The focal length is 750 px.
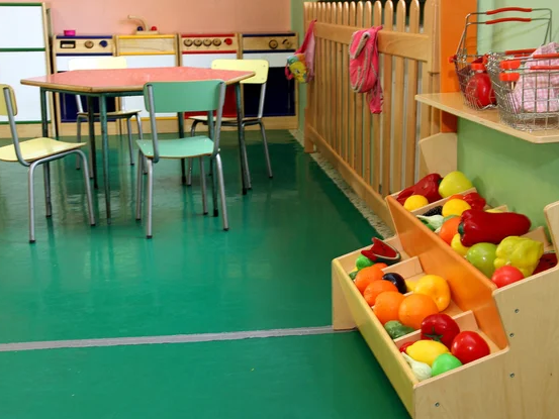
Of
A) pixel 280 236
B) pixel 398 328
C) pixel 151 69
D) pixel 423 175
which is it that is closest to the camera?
pixel 398 328

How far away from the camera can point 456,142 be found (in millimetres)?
2912

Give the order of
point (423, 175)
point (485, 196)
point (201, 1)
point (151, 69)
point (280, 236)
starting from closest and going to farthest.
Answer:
point (485, 196), point (423, 175), point (280, 236), point (151, 69), point (201, 1)

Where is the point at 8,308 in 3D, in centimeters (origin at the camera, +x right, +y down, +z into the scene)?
(-110, 40, 302)

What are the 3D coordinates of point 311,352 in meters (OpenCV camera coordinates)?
(0.11, 0.50, 2.58)

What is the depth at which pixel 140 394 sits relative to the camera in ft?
7.61

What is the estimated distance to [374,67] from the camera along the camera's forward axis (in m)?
3.92

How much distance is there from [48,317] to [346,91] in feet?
8.48

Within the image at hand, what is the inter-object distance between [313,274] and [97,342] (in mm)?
1066

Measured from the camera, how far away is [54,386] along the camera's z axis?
93.7 inches

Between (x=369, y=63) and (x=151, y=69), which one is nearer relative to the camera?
(x=369, y=63)

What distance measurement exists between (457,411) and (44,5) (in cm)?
601

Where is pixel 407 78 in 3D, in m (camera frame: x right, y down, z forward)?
(0.60, -0.62, 3.50)

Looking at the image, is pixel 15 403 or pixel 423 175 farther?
pixel 423 175

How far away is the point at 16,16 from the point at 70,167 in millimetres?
1957

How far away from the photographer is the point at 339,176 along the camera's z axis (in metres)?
5.23

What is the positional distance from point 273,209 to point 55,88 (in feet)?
4.67

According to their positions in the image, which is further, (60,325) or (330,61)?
(330,61)

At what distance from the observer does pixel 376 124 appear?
412 centimetres

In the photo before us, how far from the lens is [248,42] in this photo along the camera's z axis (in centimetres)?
713

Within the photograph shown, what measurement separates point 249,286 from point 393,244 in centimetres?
73

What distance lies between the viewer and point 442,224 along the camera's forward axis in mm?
2452

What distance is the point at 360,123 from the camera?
447 cm
